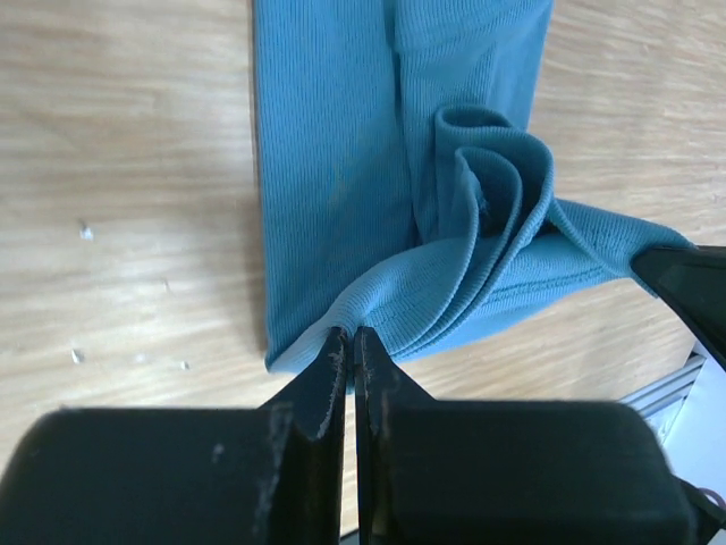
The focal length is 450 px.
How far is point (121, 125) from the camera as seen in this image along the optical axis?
0.161 meters

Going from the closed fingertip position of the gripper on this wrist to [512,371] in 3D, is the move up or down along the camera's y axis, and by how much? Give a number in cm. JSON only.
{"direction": "down", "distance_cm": 6.5}

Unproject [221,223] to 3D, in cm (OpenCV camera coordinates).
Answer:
(-6.2, -2.3, 19.5)

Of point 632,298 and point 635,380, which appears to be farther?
point 635,380

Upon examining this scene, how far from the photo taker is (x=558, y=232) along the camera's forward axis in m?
0.195

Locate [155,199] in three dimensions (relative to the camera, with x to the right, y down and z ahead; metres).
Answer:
(-0.083, -0.030, 0.177)

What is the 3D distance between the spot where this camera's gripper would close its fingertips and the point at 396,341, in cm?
1.6

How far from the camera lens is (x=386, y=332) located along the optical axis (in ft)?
0.513

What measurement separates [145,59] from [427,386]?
26.3cm

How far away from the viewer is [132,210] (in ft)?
0.572

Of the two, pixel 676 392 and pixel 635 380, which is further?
pixel 676 392

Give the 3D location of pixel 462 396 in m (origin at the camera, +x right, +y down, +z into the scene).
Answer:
(0.079, 0.098, 0.358)

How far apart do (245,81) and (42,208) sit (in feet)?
0.290

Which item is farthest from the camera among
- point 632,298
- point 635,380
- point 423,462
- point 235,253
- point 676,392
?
point 676,392

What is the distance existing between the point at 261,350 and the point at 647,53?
0.317m

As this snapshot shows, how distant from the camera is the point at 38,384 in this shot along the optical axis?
0.600 ft

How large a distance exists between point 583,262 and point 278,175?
14.1 cm

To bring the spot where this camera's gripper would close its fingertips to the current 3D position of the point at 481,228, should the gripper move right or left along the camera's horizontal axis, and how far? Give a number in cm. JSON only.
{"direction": "right", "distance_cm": 5.1}

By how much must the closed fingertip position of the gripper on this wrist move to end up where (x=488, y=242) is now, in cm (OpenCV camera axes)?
(5.3, -3.1, 2.7)

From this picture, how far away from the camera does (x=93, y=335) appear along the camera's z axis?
0.186m

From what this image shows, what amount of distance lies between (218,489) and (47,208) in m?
0.171

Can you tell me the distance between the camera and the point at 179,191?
0.593 feet

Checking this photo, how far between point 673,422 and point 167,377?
31.60 inches

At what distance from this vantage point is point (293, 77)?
184 mm

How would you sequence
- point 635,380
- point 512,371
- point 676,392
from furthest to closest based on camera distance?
point 676,392, point 635,380, point 512,371

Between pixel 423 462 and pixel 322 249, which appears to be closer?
pixel 423 462

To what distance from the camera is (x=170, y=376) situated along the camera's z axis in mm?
214
